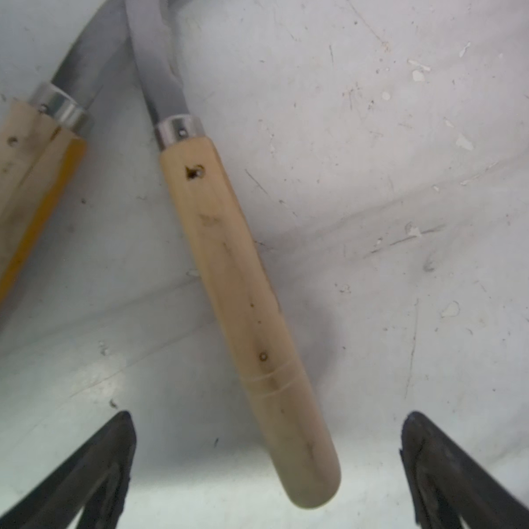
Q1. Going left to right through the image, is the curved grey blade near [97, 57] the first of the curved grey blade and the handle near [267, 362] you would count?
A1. Yes

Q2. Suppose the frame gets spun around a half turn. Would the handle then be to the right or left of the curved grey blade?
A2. Left

